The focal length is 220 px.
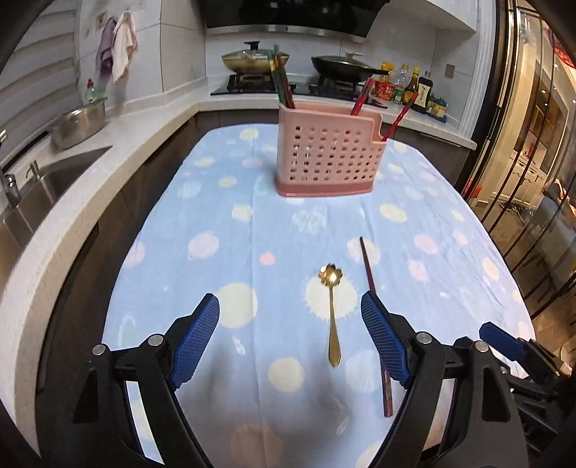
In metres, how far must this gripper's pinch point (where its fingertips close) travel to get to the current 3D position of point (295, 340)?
0.103

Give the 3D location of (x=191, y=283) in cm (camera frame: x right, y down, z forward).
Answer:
(-11.3, 5.9, 23.7)

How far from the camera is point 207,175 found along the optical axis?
1.301 feet

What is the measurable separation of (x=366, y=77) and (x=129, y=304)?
1.165 m

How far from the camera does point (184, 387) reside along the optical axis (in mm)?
154

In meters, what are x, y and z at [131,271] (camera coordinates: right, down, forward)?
(-0.206, 0.051, 0.236)

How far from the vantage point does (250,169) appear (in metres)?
0.418

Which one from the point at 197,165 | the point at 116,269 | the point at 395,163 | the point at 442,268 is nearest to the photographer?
the point at 442,268

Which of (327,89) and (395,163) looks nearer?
(395,163)

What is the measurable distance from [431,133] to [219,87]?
1.039 m

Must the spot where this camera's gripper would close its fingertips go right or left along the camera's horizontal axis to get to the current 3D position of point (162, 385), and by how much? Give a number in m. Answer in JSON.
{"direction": "left", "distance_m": 0.039}

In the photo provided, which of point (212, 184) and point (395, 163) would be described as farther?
point (395, 163)

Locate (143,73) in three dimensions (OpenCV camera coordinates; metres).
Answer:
(-0.556, -0.612, 0.538)

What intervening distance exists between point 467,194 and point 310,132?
3.897ft

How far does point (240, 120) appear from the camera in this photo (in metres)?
0.748

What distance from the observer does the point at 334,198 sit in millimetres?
374

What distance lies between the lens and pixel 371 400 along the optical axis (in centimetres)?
15.9

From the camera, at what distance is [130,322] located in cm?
18.9

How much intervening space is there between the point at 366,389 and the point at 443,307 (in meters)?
0.158

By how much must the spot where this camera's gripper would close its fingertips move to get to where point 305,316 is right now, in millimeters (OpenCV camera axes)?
(18, 53, 93)

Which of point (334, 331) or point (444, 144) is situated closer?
point (334, 331)

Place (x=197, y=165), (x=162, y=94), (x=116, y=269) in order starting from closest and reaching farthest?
(x=116, y=269), (x=197, y=165), (x=162, y=94)

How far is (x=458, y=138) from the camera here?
30.13 inches

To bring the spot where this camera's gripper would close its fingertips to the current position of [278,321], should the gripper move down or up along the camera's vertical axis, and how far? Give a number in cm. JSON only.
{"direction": "down", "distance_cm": 5.7}

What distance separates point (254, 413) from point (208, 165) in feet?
1.414

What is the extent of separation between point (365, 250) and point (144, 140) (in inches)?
19.96

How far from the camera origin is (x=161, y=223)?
0.299 meters
